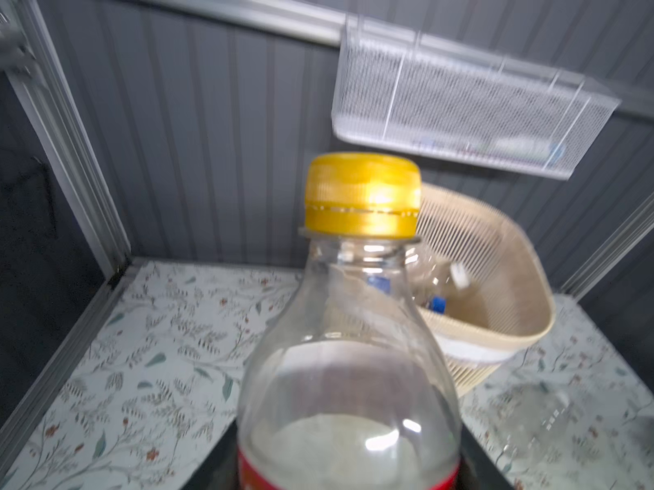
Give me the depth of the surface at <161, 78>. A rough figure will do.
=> About 0.44 m.
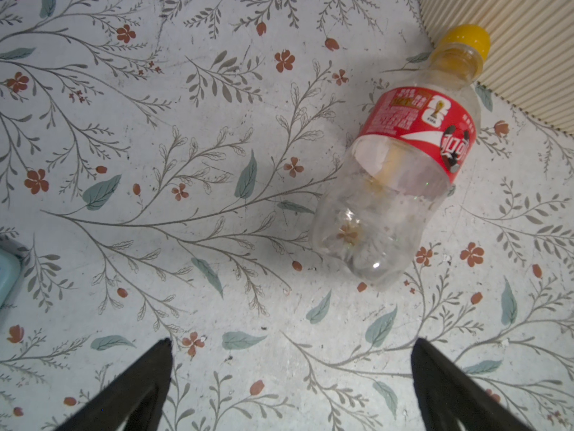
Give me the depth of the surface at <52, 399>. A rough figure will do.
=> About 0.17 m.
